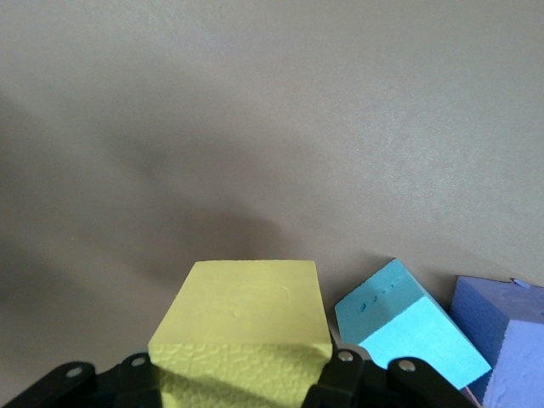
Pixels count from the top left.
- the spot at pixel (x=323, y=118) depth (from camera): 22.1 cm.
- farther from camera (the spot at pixel (x=102, y=286) vs the spot at pixel (x=401, y=375)): The spot at pixel (x=102, y=286).
- range to the spot at pixel (x=342, y=217): 23.2 cm.
- the spot at pixel (x=215, y=107) depth from viewpoint: 22.7 cm.
- the spot at pixel (x=362, y=129) depth estimate: 22.0 cm.
